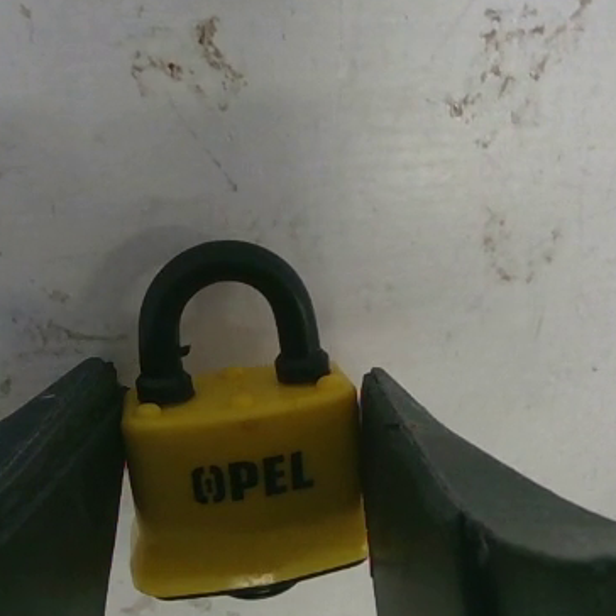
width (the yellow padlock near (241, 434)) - 41 mm.
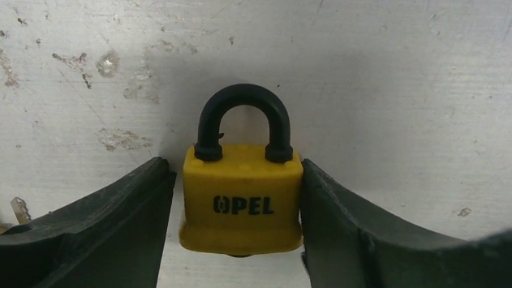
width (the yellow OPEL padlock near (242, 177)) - 42 mm.
